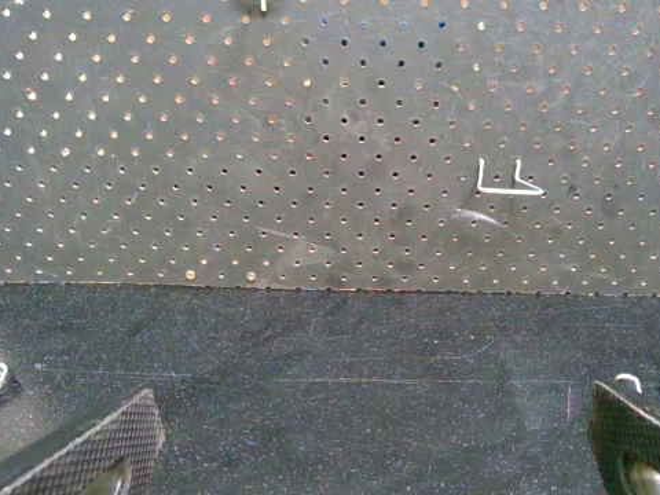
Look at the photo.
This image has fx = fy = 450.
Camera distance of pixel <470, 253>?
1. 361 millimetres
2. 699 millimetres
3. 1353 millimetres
1
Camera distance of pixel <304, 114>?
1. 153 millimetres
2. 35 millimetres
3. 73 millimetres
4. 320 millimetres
4
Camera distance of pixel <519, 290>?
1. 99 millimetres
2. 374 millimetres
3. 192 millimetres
2
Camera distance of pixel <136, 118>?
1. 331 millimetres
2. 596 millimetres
1
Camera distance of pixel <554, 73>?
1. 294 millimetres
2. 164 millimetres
1
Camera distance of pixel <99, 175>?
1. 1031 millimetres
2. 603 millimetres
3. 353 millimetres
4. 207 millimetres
3
